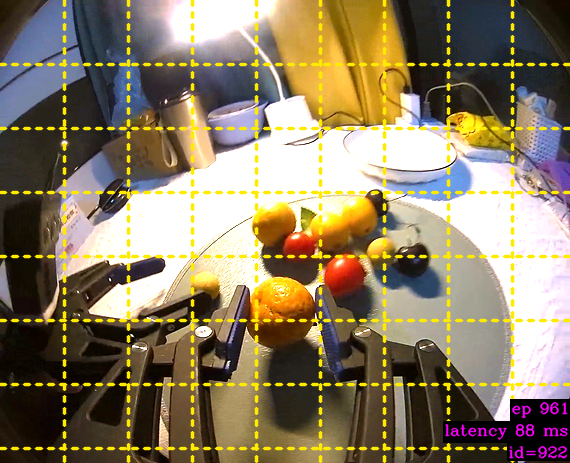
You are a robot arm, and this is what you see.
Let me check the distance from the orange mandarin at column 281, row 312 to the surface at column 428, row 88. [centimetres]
54.0 centimeters
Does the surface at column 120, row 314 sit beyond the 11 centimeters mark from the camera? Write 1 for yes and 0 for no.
1
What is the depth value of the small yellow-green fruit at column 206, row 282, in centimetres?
17.1 centimeters
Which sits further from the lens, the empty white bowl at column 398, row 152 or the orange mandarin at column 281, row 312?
the empty white bowl
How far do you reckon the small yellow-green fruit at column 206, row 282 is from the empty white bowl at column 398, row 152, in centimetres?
32.5 centimeters
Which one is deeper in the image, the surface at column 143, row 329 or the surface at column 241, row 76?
the surface at column 241, row 76
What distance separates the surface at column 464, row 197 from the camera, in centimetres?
20.1 centimeters
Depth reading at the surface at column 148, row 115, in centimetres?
36.2 centimeters
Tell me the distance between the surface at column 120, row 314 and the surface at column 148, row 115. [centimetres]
40.4 centimeters
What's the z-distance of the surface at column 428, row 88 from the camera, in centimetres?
33.0 centimeters
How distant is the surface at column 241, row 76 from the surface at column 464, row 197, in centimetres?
53.3 centimeters
